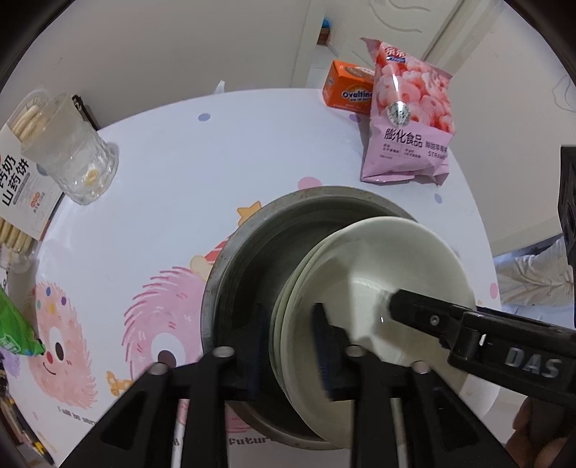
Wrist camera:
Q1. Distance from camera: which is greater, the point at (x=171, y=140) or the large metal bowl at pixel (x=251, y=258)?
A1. For the point at (x=171, y=140) versus the large metal bowl at pixel (x=251, y=258), the deeper object is the point at (x=171, y=140).

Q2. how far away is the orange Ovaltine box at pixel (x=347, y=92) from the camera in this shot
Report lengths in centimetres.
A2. The z-distance from the camera to the orange Ovaltine box at pixel (x=347, y=92) is 21.5 centimetres.

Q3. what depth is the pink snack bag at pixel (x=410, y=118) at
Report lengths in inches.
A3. The depth of the pink snack bag at pixel (x=410, y=118) is 6.5 inches.

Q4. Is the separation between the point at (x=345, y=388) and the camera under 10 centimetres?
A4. yep

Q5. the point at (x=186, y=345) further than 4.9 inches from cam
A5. yep

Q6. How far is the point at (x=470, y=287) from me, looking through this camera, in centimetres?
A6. The distance from the camera to the point at (x=470, y=287) is 9.4 centimetres.

